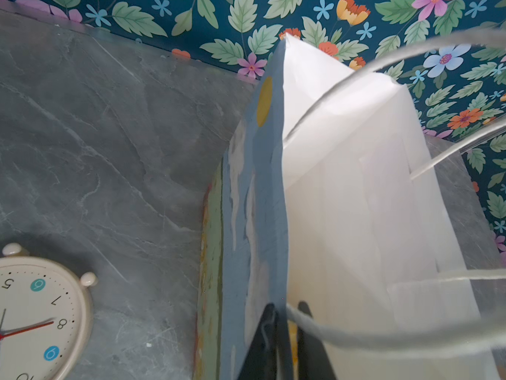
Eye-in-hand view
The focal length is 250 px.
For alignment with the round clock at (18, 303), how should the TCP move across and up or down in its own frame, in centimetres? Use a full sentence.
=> The in-plane displacement from the gripper axis to the round clock at (18, 303) amounts to 24.1 centimetres to the left and 10.9 centimetres down.
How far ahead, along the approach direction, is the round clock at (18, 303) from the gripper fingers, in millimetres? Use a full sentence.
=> The approach depth from the fingertips to the round clock at (18, 303) is about 93 millimetres.
